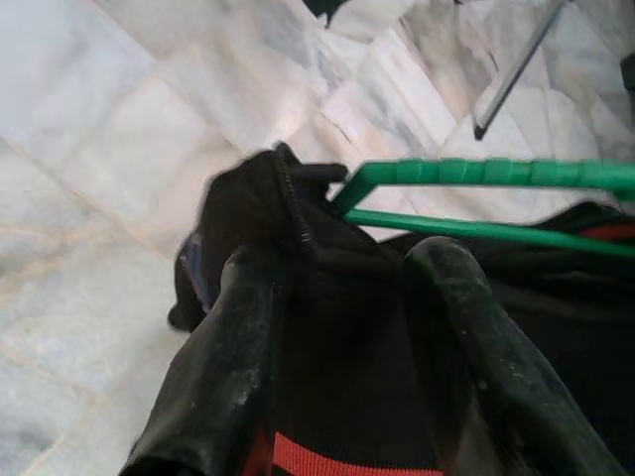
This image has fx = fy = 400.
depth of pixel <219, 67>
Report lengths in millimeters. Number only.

767

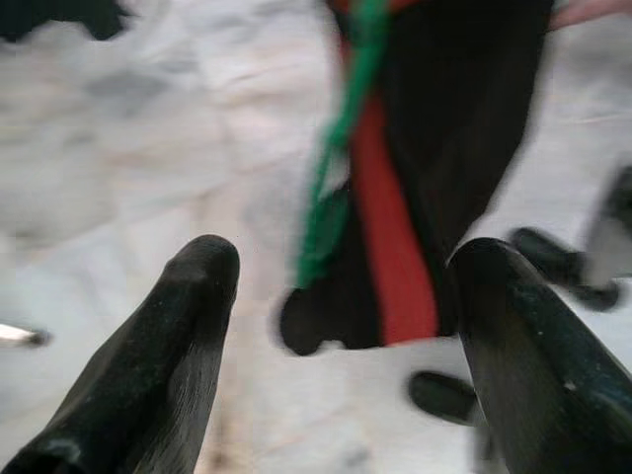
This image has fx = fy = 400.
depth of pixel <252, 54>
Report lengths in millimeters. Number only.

805

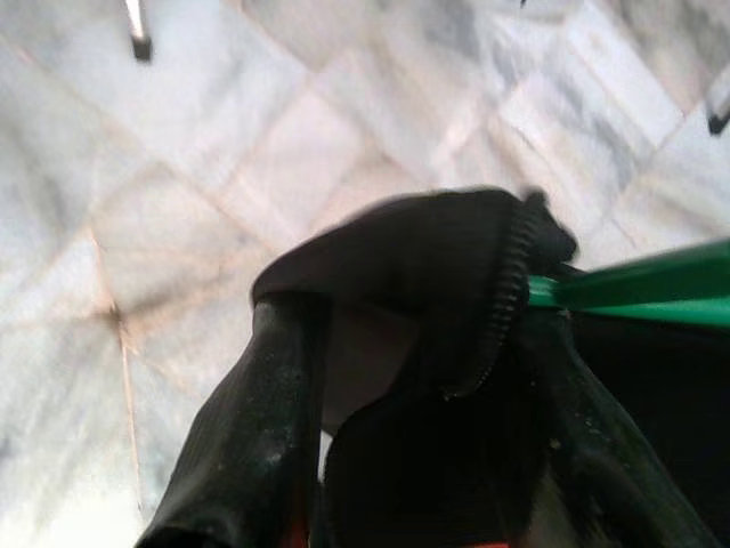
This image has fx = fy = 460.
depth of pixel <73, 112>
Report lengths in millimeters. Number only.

669

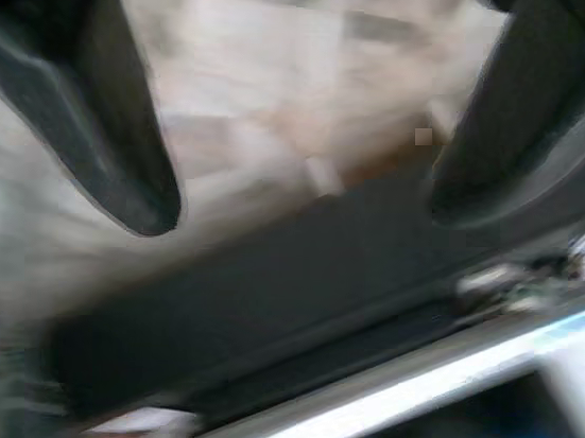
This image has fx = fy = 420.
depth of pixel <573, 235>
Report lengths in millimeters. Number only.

875

